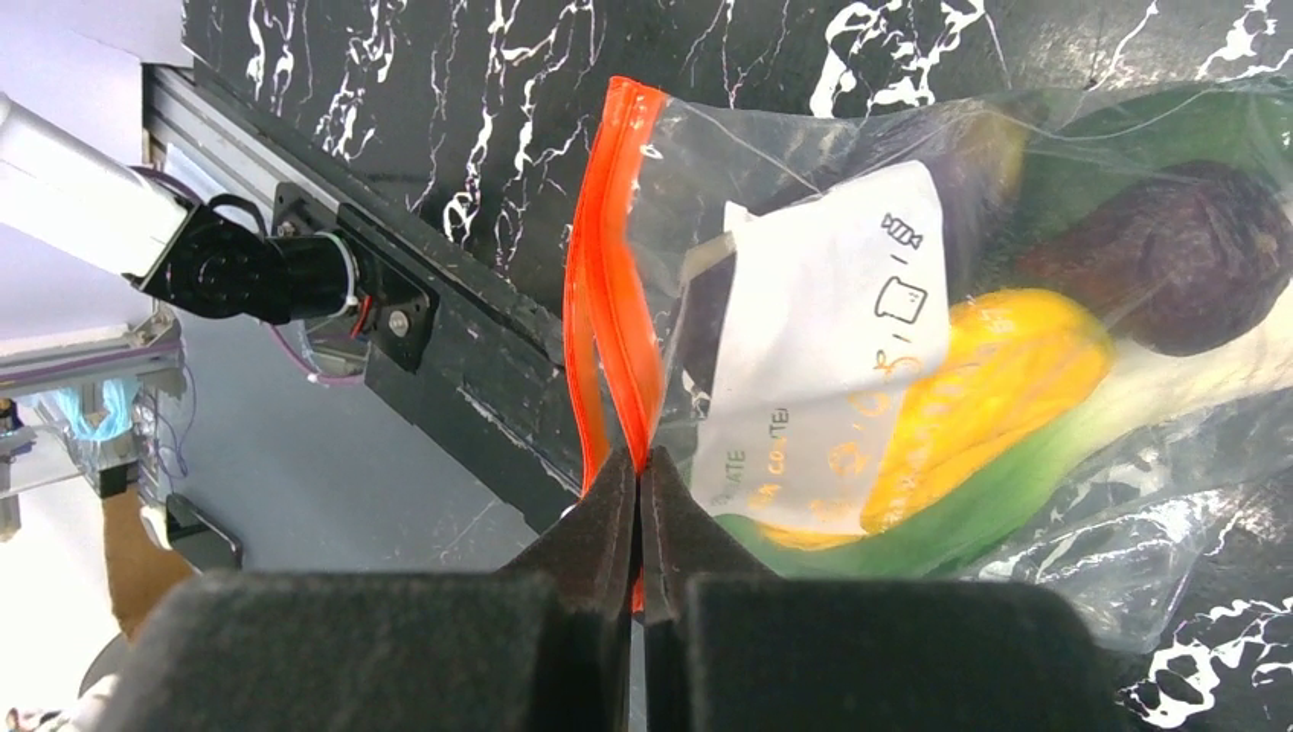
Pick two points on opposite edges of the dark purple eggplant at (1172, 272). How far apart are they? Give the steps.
Physical span ~ 6.6 cm
Edge pixels: (1121, 193), (1219, 345)
Span in the image = sqrt((1219 - 1121)**2 + (345 - 193)**2) = 181 px
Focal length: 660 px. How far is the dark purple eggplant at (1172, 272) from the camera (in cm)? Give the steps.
Distance from the camera = focal length * physical span / span in the image = 660 * 6.6 / 181 = 24.1 cm
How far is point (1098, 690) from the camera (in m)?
0.031
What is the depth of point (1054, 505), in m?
0.282
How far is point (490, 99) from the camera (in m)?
0.404
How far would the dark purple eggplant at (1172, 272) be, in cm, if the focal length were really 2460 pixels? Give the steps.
Distance from the camera = focal length * physical span / span in the image = 2460 * 6.6 / 181 = 89.7 cm
